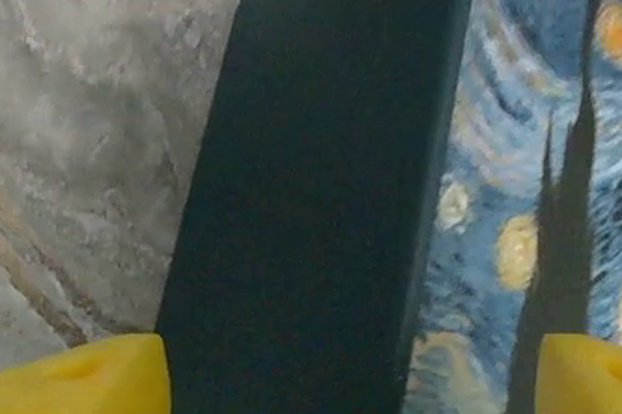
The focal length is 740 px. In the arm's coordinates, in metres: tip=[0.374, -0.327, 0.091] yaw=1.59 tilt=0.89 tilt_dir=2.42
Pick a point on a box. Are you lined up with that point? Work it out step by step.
Box: pixel (296, 211)
Going straight down, the gripper lands at: (340, 372)
Offset right in the image: about 0.009 m, ignoring height (the point only appears left of the landing spot because of the viewpoint)
Offset up in the image: about 0.022 m
Image right, in the arm's axes = (cos(yaw), sin(yaw)) = (cos(1.59), sin(1.59)) = (-0.019, 1.000)
Image up, in the arm's axes = (-sin(yaw), cos(yaw)) = (-1.000, -0.019)
Move = offset right * image right + offset up * image up = 0.009 * (-0.019, 1.000) + 0.022 * (-1.000, -0.019) = (-0.022, 0.009) m
Target = tip + move = (0.374, -0.327) + (-0.022, 0.009) = (0.352, -0.318) m
Length of the move = sqrt((-0.022)^2 + 0.009^2) = 0.024 m
Lined up (within 0.02 m)? 0.024 >= 0.02, so no
